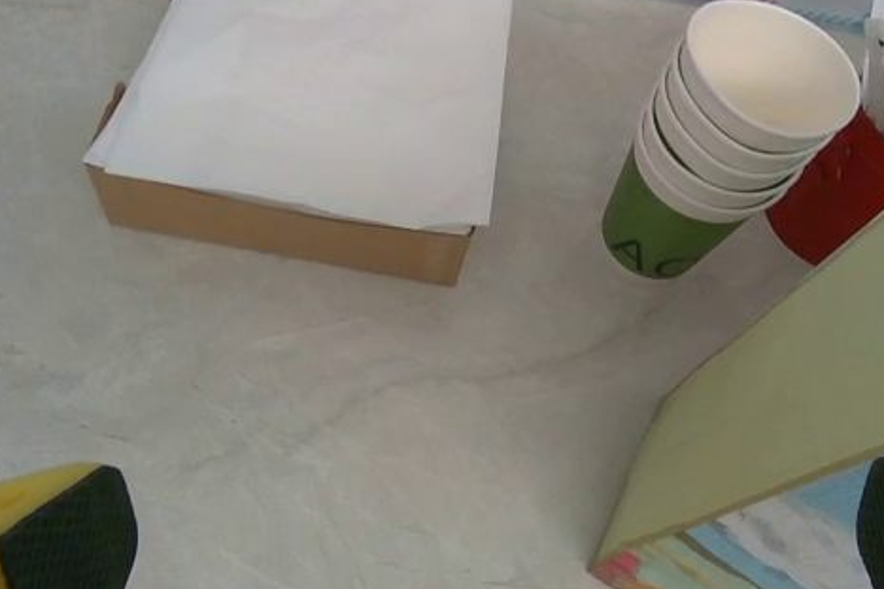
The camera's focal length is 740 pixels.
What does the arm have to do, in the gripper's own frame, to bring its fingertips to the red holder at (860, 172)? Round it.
right by 9 inches, down by 4 inches, forward by 13 inches
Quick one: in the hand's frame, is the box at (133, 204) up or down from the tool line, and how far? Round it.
down by 4 inches
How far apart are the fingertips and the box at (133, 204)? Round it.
14 inches
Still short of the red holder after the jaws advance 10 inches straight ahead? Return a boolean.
true
